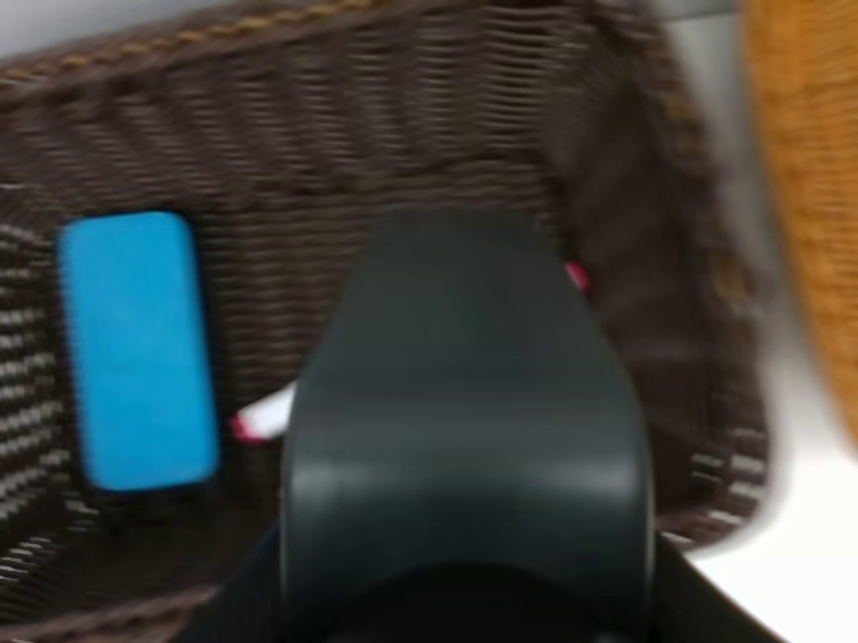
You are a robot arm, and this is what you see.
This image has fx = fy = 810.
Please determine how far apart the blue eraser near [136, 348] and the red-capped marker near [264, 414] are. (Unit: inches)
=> 2.4 in
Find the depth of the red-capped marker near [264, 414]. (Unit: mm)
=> The camera is 329 mm from the red-capped marker near [264, 414].
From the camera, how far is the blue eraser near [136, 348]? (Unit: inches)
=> Its depth is about 13.2 in.
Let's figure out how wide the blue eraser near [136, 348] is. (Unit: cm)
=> That'd be about 5.8 cm.
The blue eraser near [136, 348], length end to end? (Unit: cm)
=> It measures roughly 11.3 cm.
